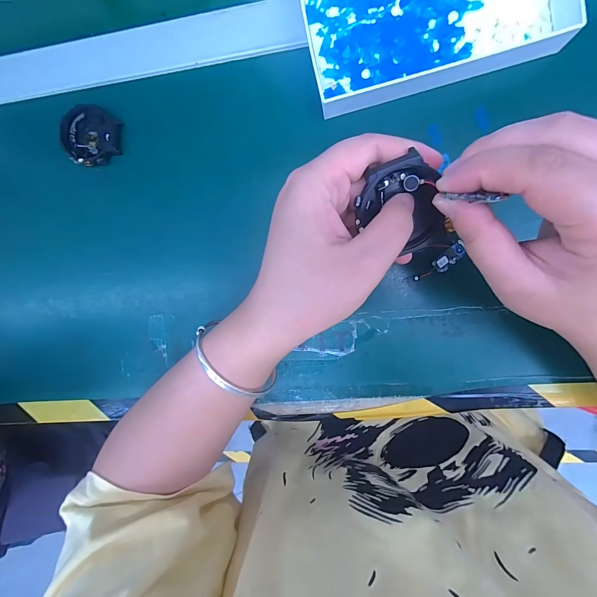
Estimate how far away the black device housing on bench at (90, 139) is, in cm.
27.1
